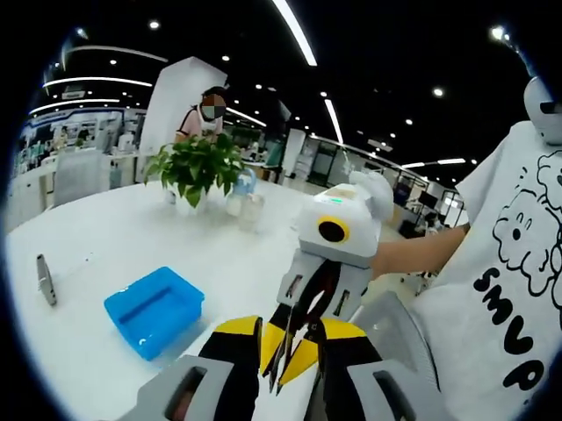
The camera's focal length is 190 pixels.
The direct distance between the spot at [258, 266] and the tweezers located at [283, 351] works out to 38.4 centimetres.
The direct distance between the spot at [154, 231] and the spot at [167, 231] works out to 4.5 centimetres.
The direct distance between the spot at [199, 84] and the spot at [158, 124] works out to 99.7 centimetres.
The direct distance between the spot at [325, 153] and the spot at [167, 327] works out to 578.8 centimetres.
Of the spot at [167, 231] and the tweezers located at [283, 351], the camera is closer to the tweezers located at [283, 351].
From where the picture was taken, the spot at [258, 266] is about 50.6 centimetres away.
